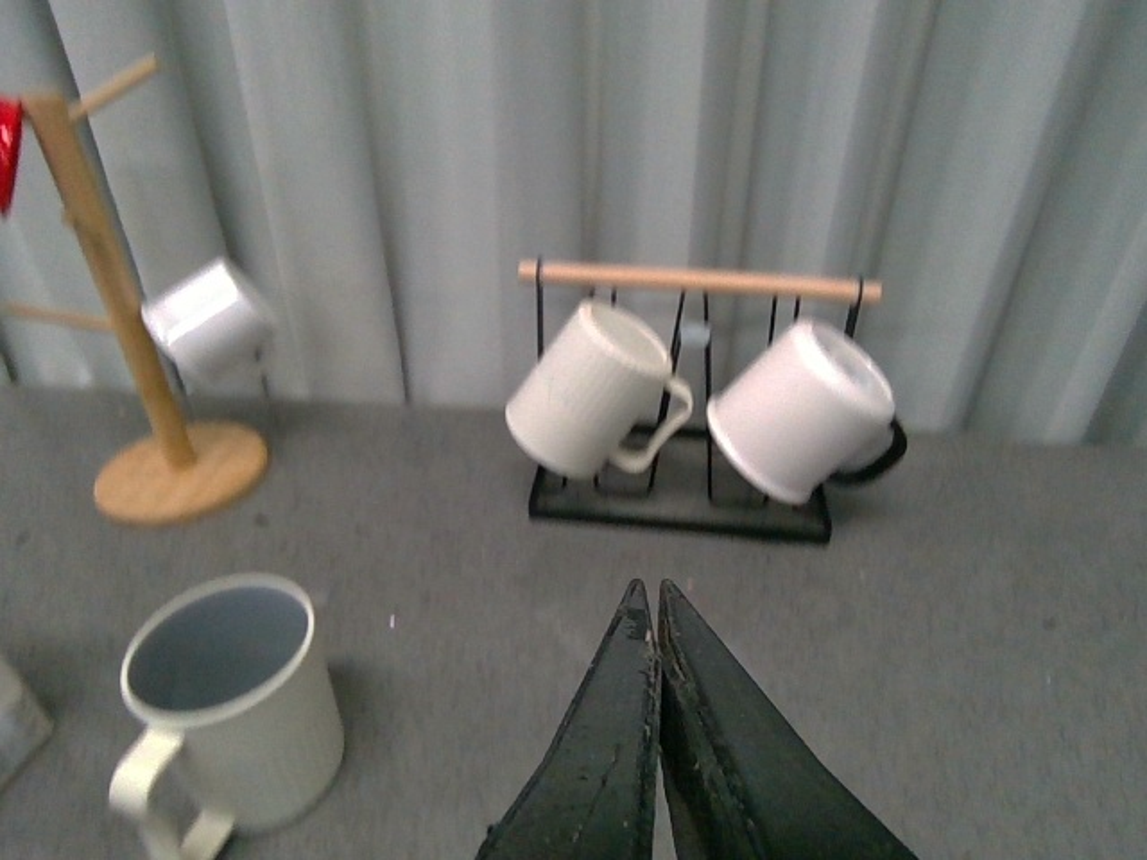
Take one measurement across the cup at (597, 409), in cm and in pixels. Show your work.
Actual span ≈ 11.7 cm
Endpoints: (551, 470), (655, 333)
Span in the image = √((655 − 551)² + (470 − 333)²) = 172 px
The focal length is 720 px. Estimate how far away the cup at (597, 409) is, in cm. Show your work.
Distance from the camera = focal length × actual span / span in the image = 720 × 11.7 / 172 = 49.0 cm
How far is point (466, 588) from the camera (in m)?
0.48
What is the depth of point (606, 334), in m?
0.46
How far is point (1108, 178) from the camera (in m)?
0.54
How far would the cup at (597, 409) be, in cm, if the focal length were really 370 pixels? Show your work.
Distance from the camera = focal length × actual span / span in the image = 370 × 11.7 / 172 = 25.2 cm
